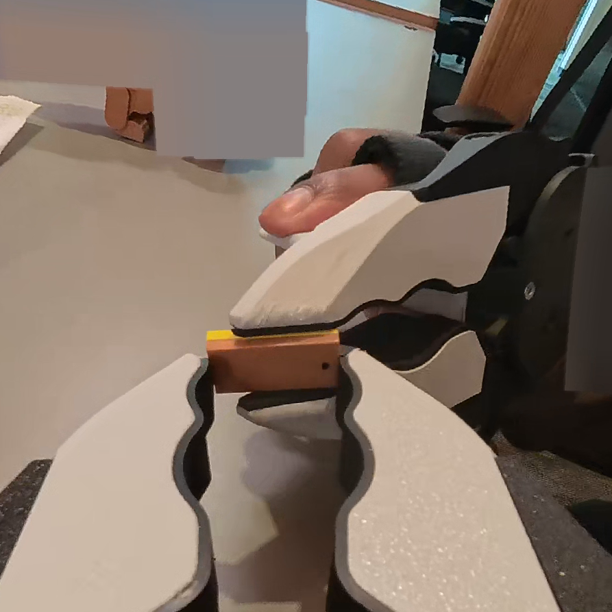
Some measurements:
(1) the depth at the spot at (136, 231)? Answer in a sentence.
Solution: From the viewpoint of this photo, the spot at (136, 231) is 335 mm away.
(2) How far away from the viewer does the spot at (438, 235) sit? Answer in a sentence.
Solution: From the viewpoint of this photo, the spot at (438, 235) is 155 mm away.
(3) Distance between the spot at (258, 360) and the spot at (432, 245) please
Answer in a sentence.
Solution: The real-world distance between the spot at (258, 360) and the spot at (432, 245) is approximately 58 mm.
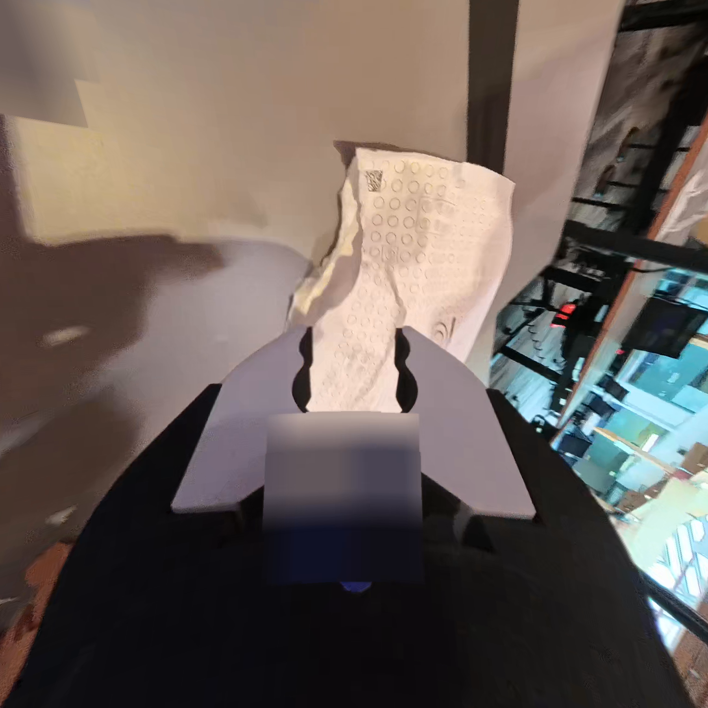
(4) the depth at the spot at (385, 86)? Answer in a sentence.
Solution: From the viewpoint of this photo, the spot at (385, 86) is 157 mm away.
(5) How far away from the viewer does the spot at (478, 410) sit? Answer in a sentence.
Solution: From the viewpoint of this photo, the spot at (478, 410) is 87 mm away.
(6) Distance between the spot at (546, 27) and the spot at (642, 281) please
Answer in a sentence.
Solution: The real-world distance between the spot at (546, 27) and the spot at (642, 281) is approximately 1850 mm.
